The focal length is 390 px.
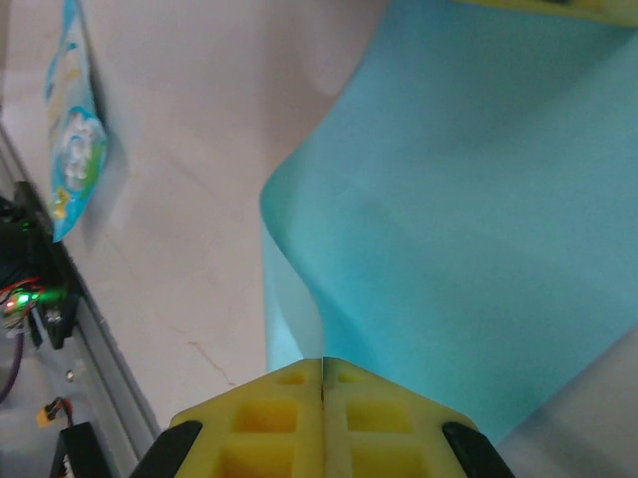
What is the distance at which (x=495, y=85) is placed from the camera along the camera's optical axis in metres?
0.094

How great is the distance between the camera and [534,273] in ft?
0.291

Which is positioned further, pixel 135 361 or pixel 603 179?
pixel 135 361

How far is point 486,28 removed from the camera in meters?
0.095

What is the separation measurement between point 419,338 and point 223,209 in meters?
0.102

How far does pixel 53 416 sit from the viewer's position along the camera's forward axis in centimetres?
33.8

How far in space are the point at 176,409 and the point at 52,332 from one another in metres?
0.198

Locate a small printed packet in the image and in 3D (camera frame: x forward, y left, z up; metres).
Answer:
[73, 129], at (0.254, 0.160, 0.072)

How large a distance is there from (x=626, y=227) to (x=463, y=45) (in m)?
0.057

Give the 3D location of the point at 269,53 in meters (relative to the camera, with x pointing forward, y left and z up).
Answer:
(0.150, 0.018, 0.071)

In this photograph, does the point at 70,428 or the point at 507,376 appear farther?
the point at 70,428

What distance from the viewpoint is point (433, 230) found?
0.105m

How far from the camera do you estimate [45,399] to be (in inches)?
14.62

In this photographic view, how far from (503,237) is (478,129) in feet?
0.090

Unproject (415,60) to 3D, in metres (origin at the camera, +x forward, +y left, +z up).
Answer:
(0.108, -0.027, 0.050)

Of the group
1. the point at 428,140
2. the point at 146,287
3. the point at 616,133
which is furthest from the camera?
the point at 146,287

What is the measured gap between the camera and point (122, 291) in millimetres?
250

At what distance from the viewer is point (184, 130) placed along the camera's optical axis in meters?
0.193

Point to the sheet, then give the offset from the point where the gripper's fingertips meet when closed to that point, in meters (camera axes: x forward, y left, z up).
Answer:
(469, 219), offset (0.005, -0.037, 0.039)
